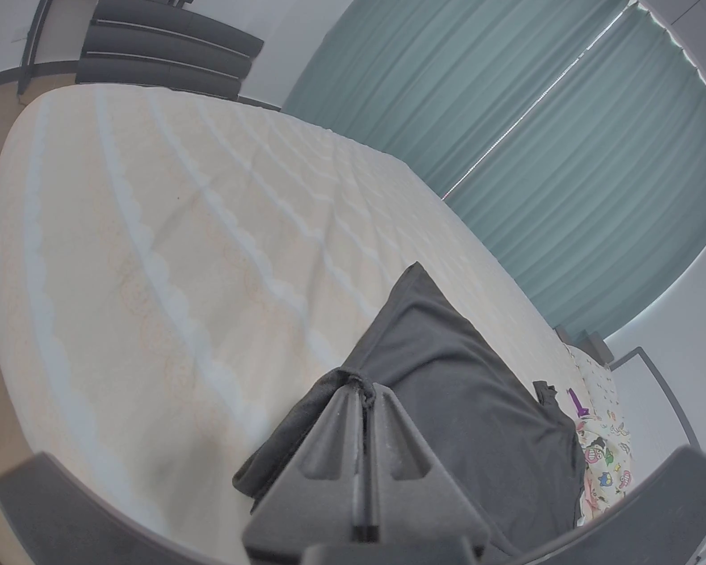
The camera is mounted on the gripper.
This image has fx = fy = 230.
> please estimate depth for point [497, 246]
141.3 centimeters or so.
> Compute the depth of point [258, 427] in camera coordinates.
Looks like 11.3 centimeters.
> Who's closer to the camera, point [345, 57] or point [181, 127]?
That's point [181, 127].
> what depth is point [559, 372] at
Roughly 61.7 centimeters.
